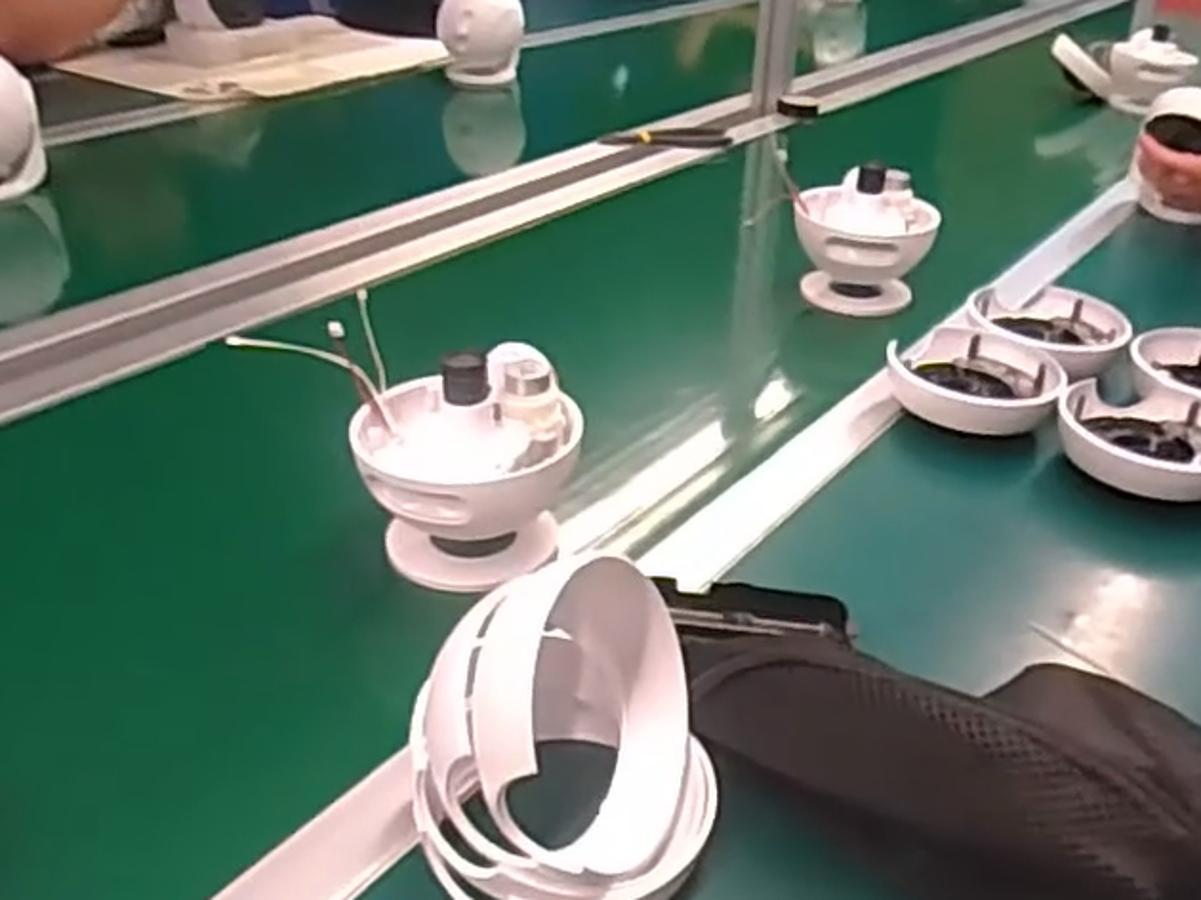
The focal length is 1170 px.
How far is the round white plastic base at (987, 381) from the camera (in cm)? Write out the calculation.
Opposite edges: (885, 355), (1057, 404)
Real size ≈ 12.5 cm
Size in pixels = √((1057 - 885)² + (404 - 355)²) = 179 px
Depth = focal length × real size / size in pixels = 1170 × 12.5 / 179 = 81.7 cm
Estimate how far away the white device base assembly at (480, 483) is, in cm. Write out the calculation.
Opposite edges: (466, 351), (466, 593)
Real size ≈ 12.9 cm
Size in pixels = 593 - 351 = 242 px
Depth = focal length × real size / size in pixels = 1170 × 12.9 / 242 = 62.4 cm
